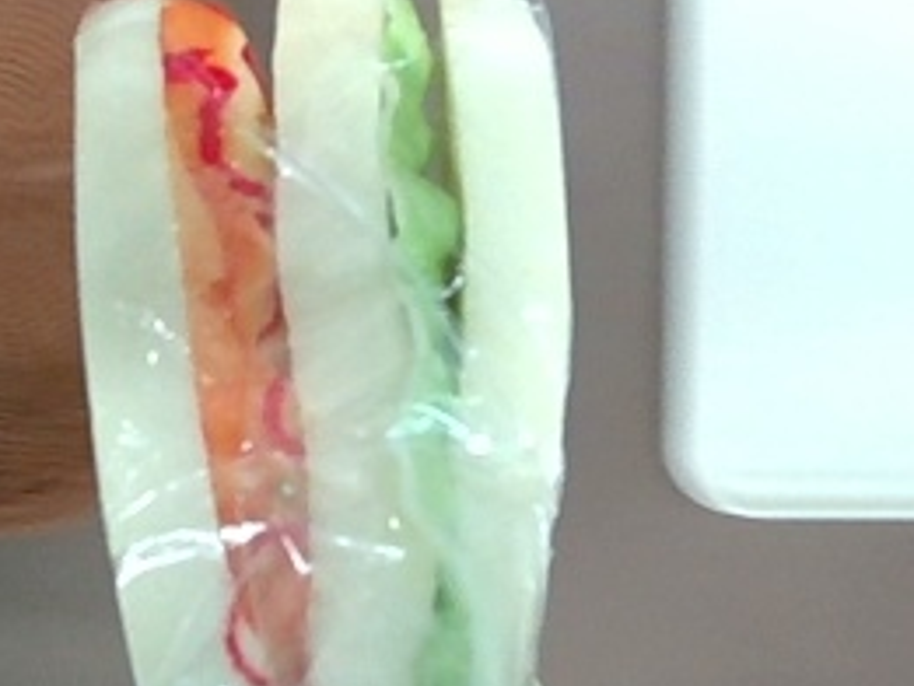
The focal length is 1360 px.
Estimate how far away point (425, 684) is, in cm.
12.8
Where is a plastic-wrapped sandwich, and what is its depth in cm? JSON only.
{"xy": [323, 274], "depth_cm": 13.8}
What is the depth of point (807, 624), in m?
0.612
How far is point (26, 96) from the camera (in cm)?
56.3
